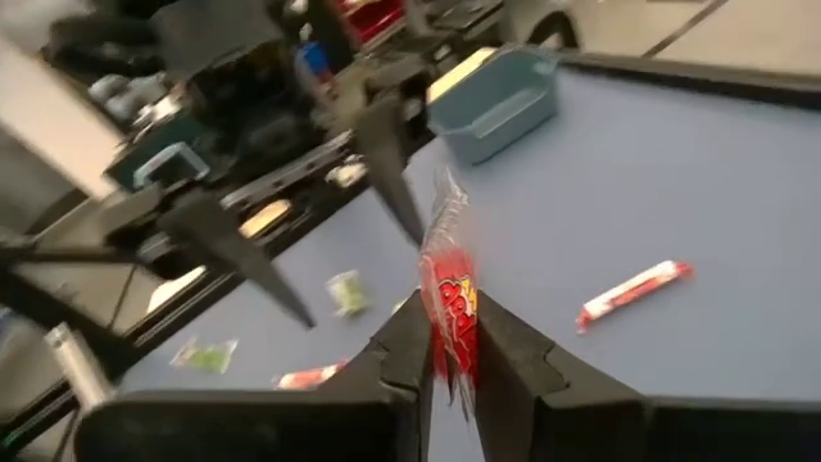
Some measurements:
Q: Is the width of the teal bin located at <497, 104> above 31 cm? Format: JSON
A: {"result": false}
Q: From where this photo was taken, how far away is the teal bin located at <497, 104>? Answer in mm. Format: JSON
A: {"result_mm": 549}
